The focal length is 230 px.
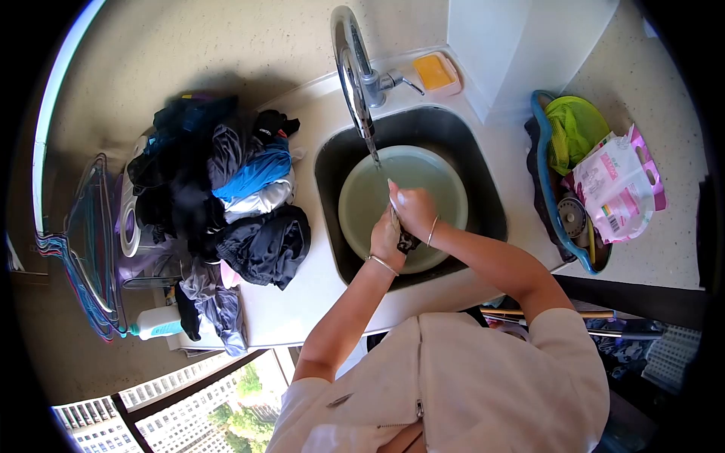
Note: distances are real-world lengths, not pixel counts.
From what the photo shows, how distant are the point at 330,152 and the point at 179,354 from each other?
84.1 cm

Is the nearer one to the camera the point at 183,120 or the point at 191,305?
the point at 183,120

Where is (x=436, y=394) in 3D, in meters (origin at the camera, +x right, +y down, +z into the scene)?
(0.078, 0.168, 0.189)

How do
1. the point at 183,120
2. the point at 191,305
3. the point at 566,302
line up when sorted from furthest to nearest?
1. the point at 191,305
2. the point at 183,120
3. the point at 566,302

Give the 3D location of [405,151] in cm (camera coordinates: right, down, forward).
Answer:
(11.2, -20.8, 55.9)

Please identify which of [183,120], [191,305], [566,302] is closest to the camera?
[566,302]

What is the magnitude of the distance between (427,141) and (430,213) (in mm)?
312

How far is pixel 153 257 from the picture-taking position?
469 millimetres

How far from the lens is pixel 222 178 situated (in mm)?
363

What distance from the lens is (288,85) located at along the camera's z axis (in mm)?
459

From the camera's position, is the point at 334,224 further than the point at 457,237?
Yes

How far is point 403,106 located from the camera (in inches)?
18.75

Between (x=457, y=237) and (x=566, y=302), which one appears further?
(x=457, y=237)

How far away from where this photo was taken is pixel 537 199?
37.4 centimetres

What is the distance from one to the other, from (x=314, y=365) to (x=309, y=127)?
1.674ft

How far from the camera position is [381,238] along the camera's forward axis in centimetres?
36.0

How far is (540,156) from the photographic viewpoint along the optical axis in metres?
0.31

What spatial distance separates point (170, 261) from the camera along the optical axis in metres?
0.51

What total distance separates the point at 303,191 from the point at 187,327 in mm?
521

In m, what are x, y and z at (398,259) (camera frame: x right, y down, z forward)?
(0.059, 0.043, 0.367)

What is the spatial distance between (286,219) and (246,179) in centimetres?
11.0

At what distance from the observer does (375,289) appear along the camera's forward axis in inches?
13.79

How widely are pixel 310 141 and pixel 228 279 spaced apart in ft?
1.24
